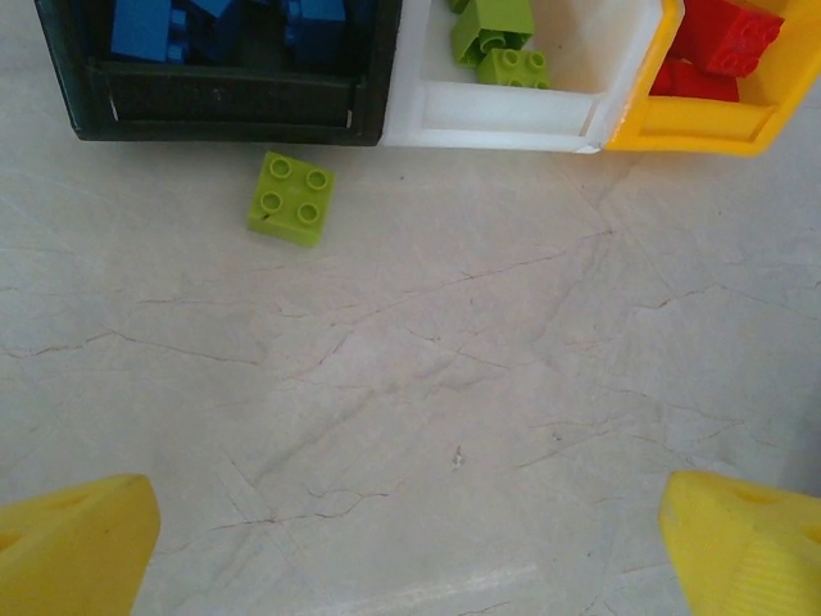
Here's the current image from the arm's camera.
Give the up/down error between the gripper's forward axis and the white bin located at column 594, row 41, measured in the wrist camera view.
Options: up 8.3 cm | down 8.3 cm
up 8.3 cm
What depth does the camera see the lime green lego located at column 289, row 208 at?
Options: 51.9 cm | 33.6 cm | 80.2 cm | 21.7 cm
21.7 cm
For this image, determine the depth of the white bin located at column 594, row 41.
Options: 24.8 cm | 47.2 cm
24.8 cm
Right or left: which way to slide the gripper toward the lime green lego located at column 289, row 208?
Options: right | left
left
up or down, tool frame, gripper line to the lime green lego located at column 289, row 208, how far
Up 1.6 cm
